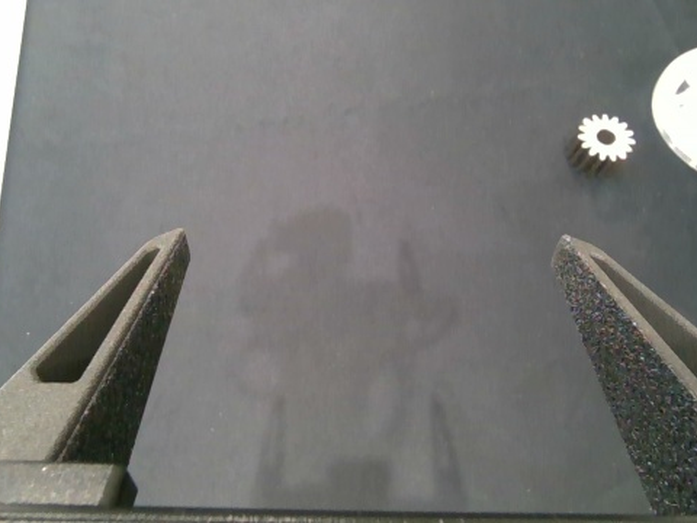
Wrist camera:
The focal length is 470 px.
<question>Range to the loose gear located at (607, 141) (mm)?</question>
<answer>377 millimetres</answer>
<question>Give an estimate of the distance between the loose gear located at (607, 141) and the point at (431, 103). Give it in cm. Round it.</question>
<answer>14 centimetres</answer>
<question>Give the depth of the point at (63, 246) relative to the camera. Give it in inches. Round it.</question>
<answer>14 inches</answer>
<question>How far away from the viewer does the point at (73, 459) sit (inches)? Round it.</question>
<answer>3 inches</answer>
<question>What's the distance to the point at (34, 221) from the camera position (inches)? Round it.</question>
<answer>14 inches</answer>
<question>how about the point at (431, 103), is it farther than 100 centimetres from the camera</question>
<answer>no</answer>
